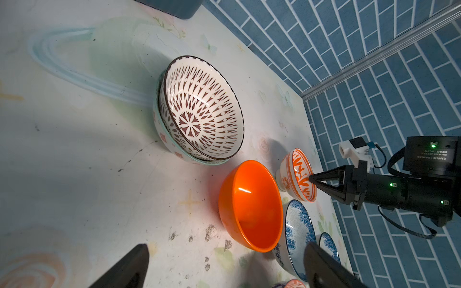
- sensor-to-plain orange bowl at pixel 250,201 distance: 10.2 in.
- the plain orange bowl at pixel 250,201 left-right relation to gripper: Right.
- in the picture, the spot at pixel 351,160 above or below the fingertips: Above.
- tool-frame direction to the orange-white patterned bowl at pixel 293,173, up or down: Down.
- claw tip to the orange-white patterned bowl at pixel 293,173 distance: 10.5 in.
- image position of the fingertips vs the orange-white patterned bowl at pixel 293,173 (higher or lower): Lower.
